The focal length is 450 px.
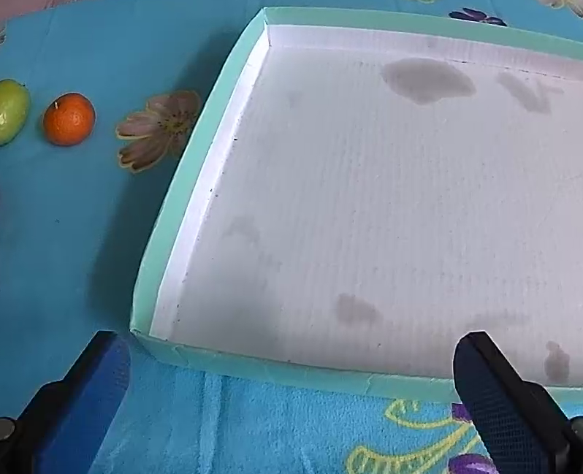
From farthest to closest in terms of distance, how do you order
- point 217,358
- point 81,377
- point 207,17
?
point 207,17 > point 217,358 > point 81,377

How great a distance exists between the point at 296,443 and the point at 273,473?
15mm

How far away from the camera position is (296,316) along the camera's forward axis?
0.601 feet

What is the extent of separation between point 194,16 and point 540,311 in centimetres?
32.8

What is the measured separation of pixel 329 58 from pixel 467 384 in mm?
236

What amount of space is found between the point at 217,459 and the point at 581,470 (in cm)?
13.2

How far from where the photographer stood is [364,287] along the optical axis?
0.188 m

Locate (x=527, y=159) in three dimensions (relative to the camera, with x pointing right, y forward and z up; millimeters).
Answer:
(130, 221, 41)

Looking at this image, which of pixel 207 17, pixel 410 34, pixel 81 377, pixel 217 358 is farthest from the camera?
pixel 207 17

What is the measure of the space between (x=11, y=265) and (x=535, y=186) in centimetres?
28.3

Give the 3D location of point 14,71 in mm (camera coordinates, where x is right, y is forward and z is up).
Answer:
(-243, 318, 142)

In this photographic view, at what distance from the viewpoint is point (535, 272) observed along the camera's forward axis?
7.24 inches

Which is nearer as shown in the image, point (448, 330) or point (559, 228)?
point (448, 330)

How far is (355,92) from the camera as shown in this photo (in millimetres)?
257

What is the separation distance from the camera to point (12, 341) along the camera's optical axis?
0.601ft

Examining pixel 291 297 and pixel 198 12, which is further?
pixel 198 12

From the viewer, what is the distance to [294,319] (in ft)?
0.599

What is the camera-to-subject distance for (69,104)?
24.7cm

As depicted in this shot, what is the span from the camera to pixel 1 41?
0.352 meters

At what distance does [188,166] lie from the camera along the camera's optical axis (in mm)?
198

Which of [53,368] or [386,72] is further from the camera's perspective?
[386,72]

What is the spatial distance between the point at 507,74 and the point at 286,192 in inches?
6.97

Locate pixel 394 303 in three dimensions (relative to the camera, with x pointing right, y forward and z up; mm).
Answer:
(43, 183, -28)
